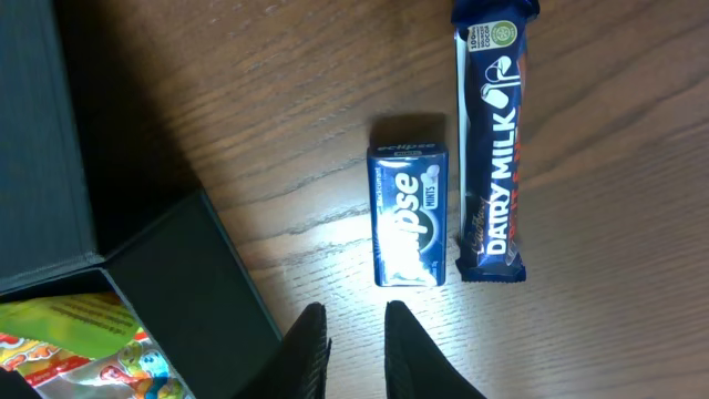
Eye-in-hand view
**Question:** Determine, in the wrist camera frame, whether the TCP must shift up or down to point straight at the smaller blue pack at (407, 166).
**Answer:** Up

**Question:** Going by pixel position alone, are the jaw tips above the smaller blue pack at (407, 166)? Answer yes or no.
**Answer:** No

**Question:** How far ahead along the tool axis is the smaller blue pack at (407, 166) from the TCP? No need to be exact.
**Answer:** 9 cm

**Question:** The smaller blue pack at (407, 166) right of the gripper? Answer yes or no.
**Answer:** Yes

